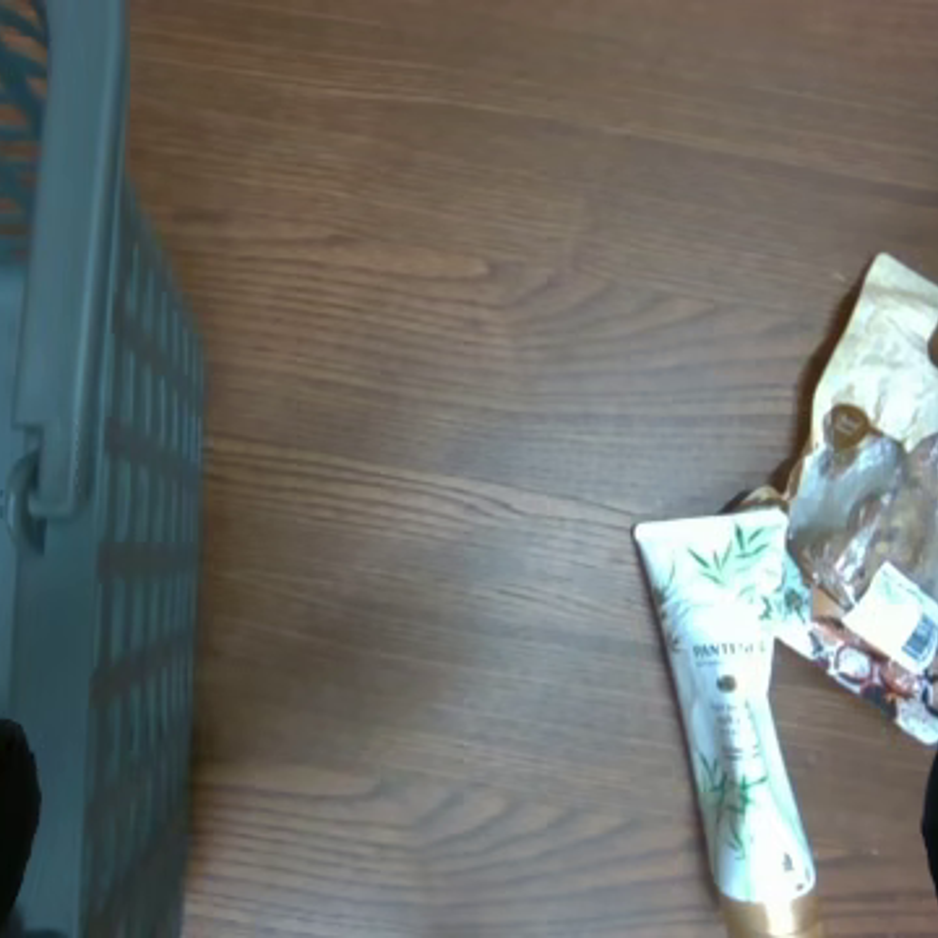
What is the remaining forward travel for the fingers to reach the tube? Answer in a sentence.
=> The forward distance from the fingertips along the approach axis to the tube is 28.9 cm.
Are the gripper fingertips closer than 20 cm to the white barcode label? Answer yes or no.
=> no
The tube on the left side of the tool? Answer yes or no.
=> no
